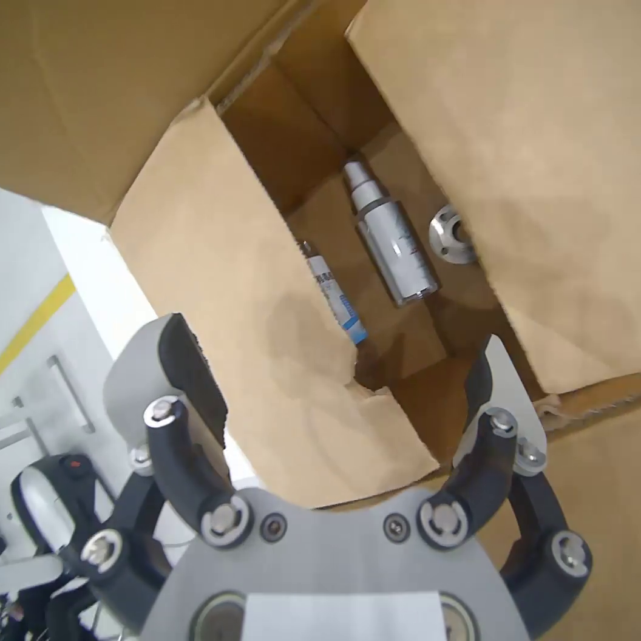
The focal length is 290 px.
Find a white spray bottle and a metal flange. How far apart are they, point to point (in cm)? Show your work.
White spray bottle: at (393, 246), depth ~ 25.9 cm
Metal flange: at (448, 236), depth ~ 25.2 cm
Difference across the image ~ 4.7 cm
Depth difference = 25.9 - 25.2 = 0.7 cm
Total distance = sqrt(difference across the image**2 + depth difference**2) = sqrt(4.7**2 + 0.7**2) = 4.8 cm
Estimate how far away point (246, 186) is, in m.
0.149
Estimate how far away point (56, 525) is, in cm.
135.4
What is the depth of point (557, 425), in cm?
13.1
